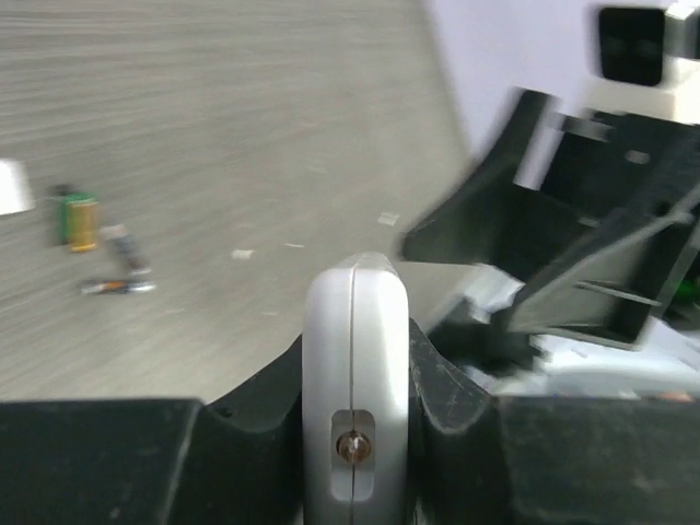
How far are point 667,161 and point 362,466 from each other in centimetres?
20.4

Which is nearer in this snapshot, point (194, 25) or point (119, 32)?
point (119, 32)

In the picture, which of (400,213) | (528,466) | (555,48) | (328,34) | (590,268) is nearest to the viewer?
(528,466)

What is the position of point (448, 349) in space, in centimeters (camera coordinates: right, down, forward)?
(13.4, 11.8, 63.3)

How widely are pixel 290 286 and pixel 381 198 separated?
0.633 feet

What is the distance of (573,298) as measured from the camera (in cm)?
19.5

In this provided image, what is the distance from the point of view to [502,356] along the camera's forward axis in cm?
55.7

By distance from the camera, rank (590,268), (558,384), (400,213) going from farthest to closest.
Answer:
(400,213)
(558,384)
(590,268)

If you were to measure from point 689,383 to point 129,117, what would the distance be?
588mm

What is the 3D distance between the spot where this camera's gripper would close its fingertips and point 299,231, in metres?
0.357

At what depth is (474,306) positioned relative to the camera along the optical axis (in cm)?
74.4

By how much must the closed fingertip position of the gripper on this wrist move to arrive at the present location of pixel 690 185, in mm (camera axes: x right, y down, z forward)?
(138, -51, 39)

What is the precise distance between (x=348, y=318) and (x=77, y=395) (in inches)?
12.99

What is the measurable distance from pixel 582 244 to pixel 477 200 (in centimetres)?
6.7

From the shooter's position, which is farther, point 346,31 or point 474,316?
point 474,316

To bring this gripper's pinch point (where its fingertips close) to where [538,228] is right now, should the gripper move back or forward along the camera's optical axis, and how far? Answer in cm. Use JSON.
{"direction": "forward", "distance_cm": 10.9}

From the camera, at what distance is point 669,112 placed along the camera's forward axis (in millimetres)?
224

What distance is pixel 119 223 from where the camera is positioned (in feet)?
1.199

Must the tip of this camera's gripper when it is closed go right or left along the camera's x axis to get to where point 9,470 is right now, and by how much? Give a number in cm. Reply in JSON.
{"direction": "left", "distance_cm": 2.6}

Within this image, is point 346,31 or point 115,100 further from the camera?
point 346,31

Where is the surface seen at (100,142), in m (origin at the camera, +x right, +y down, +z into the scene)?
(-0.188, -0.090, 0.362)

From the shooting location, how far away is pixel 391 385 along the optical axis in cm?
7.0

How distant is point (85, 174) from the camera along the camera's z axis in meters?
0.352

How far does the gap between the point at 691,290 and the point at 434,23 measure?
63.3 centimetres

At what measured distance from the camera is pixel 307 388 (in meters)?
0.072

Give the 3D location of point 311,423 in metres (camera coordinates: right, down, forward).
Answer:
(-0.005, 0.023, 0.067)

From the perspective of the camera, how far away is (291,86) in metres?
0.515
